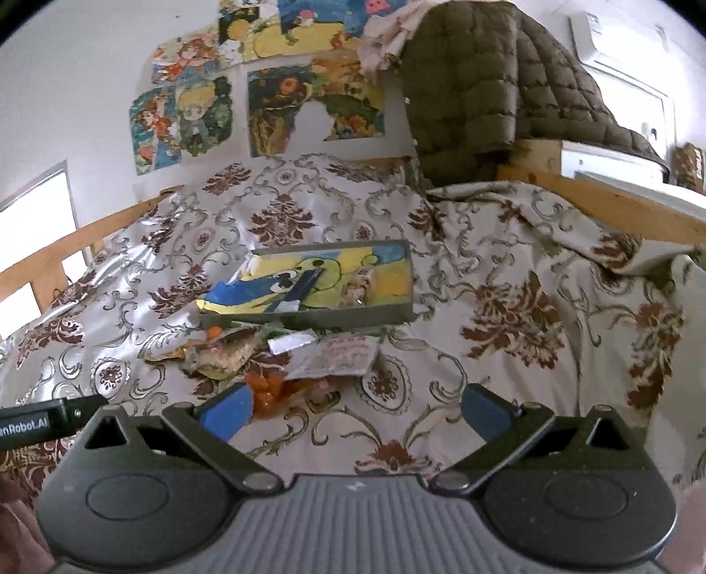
Does the camera see point (588, 376) at a greater distance than point (208, 59)? Write 1 for yes and 0 for no.
=> 0
More than 24 centimeters between the camera and point (366, 324)? Write 1 for yes and 0 for no.
=> 1
Taking depth into account, what's the distance between point (419, 101) and point (265, 393)?
=> 89.4 centimeters
How much distance separates the camera from point (388, 285)?
=> 56.8 centimeters
If I'm looking through this camera, how far away is point (601, 390)?
=> 25.8 centimeters
which of point (419, 101) and point (265, 393) does the camera see from farther away
=> point (419, 101)
Not the pixel distance, the real one: how far is point (208, 59) from point (601, 390)?
=> 152.5 centimeters
